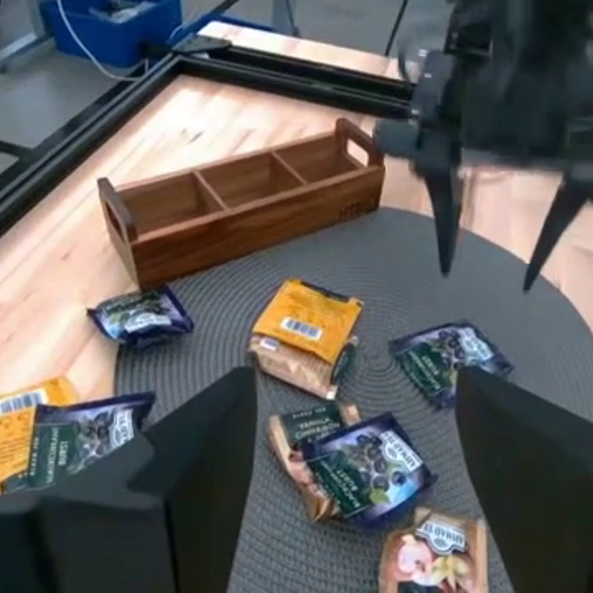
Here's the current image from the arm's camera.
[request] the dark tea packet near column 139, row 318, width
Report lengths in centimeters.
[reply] 5.9 cm
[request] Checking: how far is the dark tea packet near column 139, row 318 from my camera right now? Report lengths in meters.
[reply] 0.380 m
